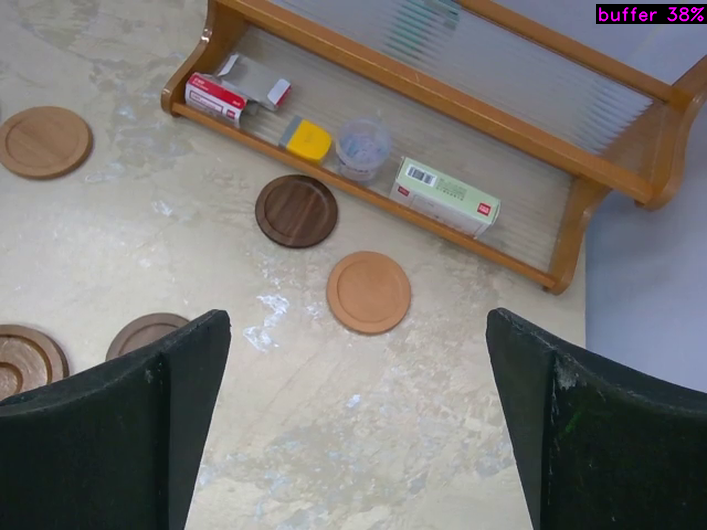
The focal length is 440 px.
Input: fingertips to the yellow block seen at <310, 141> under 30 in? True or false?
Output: True.
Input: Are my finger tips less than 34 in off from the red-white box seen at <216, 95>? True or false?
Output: True.
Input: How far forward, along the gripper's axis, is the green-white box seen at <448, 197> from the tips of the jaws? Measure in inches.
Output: 10.4 in.
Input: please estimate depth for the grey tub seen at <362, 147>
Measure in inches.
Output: 19.0 in.
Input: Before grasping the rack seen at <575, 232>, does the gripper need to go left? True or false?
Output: False.
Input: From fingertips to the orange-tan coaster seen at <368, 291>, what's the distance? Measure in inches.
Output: 12.3 in.
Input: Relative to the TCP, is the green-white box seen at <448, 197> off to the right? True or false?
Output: True.
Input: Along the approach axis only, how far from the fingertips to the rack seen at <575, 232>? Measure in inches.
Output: 10.3 in.
